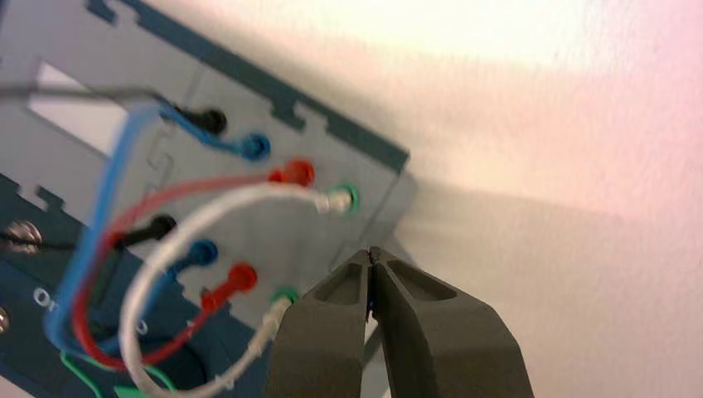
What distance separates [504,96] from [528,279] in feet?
0.395

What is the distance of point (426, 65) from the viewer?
22.3 centimetres

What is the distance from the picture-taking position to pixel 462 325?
0.076 meters

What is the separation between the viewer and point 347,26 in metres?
0.226

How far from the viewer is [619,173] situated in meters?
0.215

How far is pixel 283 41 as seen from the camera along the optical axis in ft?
0.765

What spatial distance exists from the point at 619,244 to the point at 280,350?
238 millimetres

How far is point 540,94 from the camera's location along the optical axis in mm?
215

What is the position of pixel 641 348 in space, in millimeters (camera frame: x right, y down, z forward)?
(190, 99, 228)

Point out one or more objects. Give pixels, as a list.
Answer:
- looped plug wires [206,218]

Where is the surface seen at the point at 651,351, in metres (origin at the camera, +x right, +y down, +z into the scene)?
(0.196, 0.101, 0.227)

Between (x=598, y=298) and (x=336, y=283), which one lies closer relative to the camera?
(x=336, y=283)

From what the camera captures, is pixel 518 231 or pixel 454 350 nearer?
pixel 454 350

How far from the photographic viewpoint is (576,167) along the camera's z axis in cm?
21.8

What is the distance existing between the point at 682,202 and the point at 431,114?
6.30 inches

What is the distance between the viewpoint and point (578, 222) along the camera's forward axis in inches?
8.77

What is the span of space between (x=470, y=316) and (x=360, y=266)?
0.138 ft

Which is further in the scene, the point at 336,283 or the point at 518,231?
the point at 518,231
